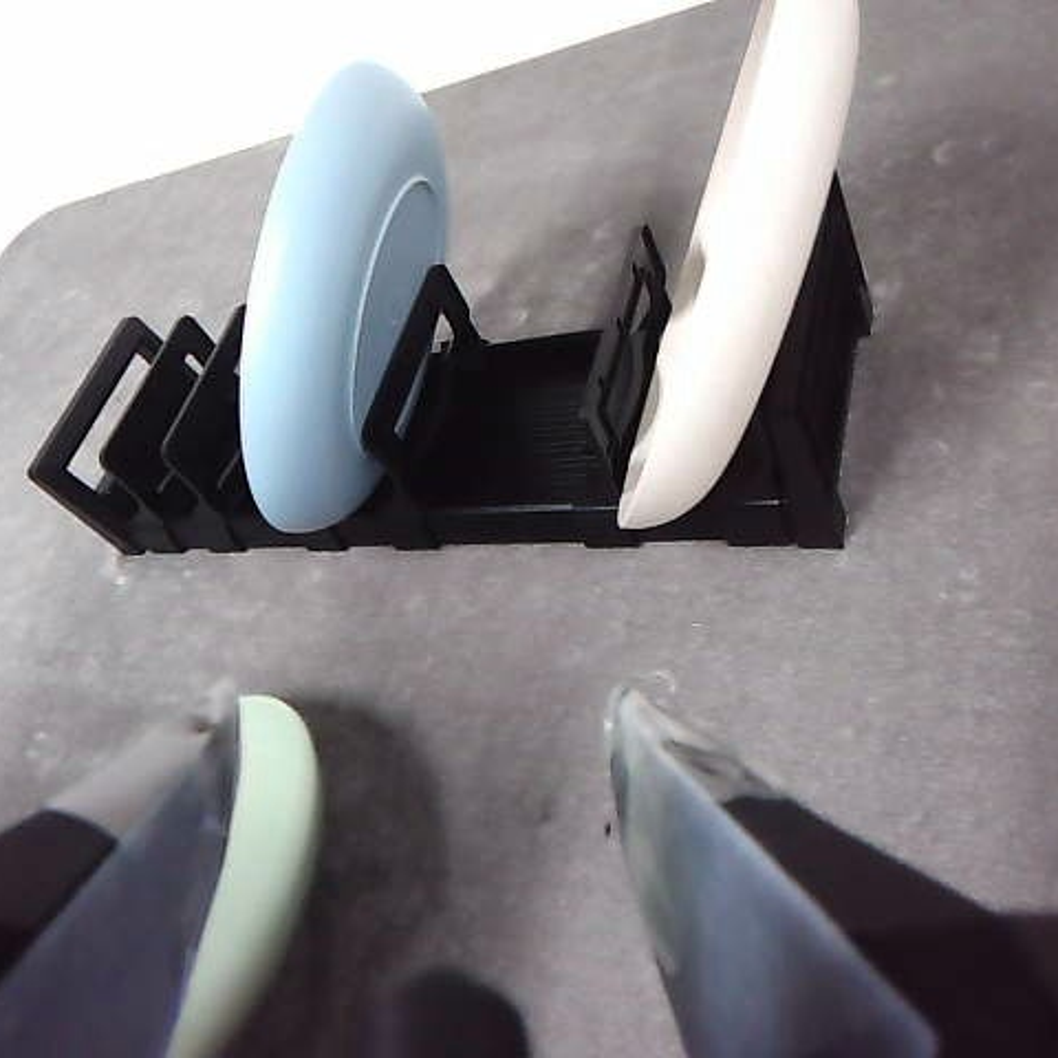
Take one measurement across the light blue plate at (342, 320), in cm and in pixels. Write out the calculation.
True size ≈ 18.3 cm
Edge pixels: (270, 525), (399, 78)
Size in the image = √((399 − 270)² + (525 − 78)²) = 465 px
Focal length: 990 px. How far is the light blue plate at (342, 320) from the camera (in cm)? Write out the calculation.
Distance = focal length × true size ÷ size in the image = 990 × 18.3 ÷ 465 = 39.0 cm
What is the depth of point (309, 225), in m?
0.337
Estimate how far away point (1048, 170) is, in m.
0.416
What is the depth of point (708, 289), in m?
0.259
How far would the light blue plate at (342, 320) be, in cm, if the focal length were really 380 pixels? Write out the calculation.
Distance = focal length × true size ÷ size in the image = 380 × 18.3 ÷ 465 = 15.0 cm
